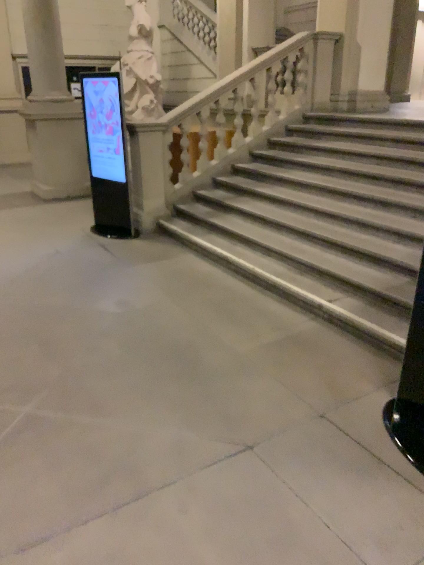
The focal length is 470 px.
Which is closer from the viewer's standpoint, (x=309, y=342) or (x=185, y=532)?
(x=185, y=532)

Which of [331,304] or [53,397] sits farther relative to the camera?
[331,304]

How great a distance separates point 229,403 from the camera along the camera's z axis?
2.69 meters

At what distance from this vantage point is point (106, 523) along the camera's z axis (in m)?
1.94

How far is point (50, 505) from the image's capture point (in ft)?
6.66

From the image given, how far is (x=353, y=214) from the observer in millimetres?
4289

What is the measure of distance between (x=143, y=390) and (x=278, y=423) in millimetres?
818

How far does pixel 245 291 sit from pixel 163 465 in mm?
2143

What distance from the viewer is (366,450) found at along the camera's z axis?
232 cm

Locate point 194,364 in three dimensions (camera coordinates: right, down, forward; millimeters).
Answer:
(-109, 571, 3080)

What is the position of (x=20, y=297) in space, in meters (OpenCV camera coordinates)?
(-1.64, 0.19, 4.06)

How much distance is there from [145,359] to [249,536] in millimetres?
1462

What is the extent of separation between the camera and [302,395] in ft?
9.04

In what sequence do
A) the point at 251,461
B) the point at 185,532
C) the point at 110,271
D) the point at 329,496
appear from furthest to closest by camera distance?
the point at 110,271 > the point at 251,461 > the point at 329,496 > the point at 185,532

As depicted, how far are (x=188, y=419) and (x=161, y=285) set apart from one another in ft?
6.28

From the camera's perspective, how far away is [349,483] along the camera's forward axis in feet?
6.99

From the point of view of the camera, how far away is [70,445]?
7.76ft

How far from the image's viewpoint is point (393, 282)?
3553 millimetres

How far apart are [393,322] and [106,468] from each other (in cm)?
212

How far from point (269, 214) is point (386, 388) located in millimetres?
2535

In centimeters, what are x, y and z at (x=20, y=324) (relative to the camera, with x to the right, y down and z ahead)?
(-145, 37, 360)

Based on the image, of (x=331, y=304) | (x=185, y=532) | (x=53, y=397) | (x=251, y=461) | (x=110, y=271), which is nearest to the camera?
(x=185, y=532)

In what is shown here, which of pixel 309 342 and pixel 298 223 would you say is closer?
pixel 309 342
